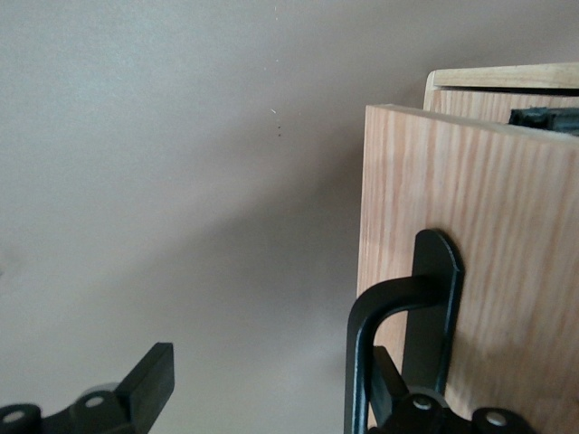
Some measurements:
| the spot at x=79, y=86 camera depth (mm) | 297 |
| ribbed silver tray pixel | Not in this picture |
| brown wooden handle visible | No |
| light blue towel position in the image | Not visible |
